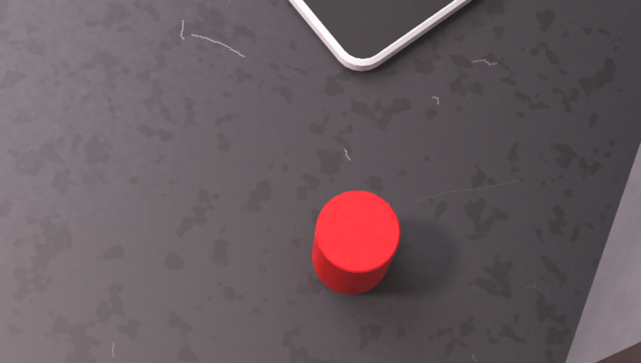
- the cylinder located at (354, 241) camera depth: 13 inches
- camera depth of point (369, 265): 13 inches
- range to point (379, 63): 15 inches
